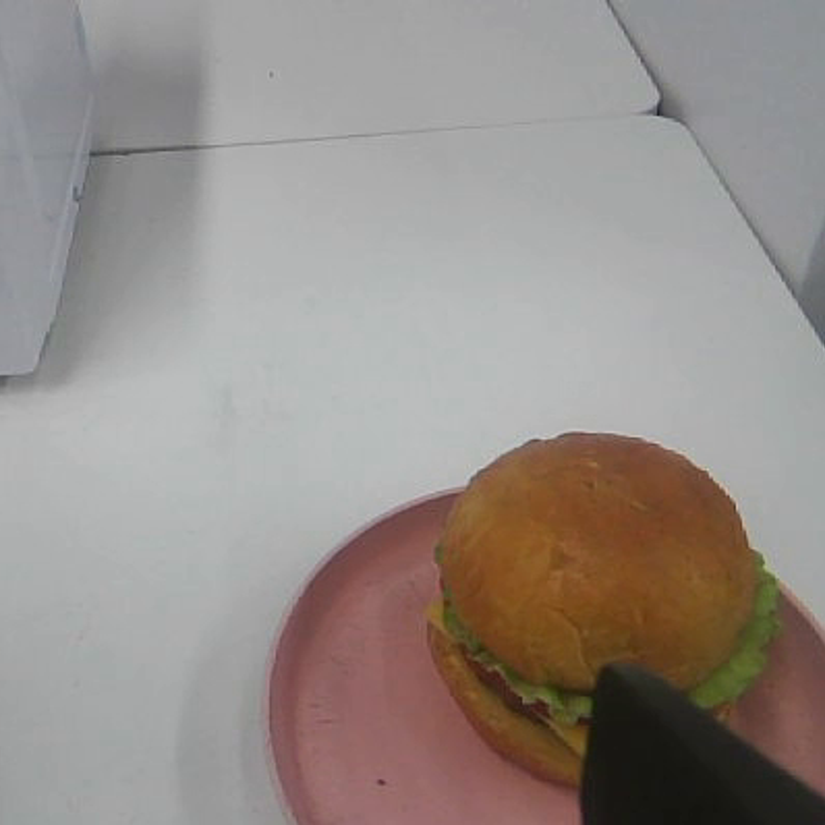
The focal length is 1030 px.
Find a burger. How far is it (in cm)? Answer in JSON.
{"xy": [600, 602], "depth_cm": 31.8}
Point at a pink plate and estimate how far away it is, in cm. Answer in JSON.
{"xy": [403, 811], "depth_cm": 36.6}
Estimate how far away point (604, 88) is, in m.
0.697
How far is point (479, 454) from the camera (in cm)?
48.4
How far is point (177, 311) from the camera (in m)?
0.569
